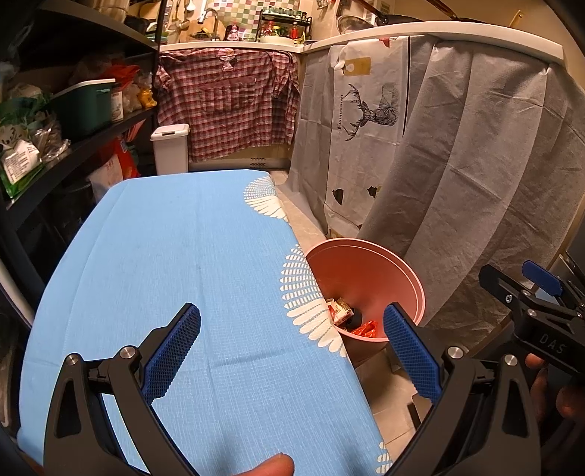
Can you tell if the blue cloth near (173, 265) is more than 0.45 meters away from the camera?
No.
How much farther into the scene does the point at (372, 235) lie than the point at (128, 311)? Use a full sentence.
In this image, the point at (372, 235) is behind the point at (128, 311) by roughly 0.326 meters.
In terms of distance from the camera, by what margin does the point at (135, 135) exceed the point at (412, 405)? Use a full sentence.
The depth gap between the point at (412, 405) and the farther point at (135, 135) is 0.381 meters.
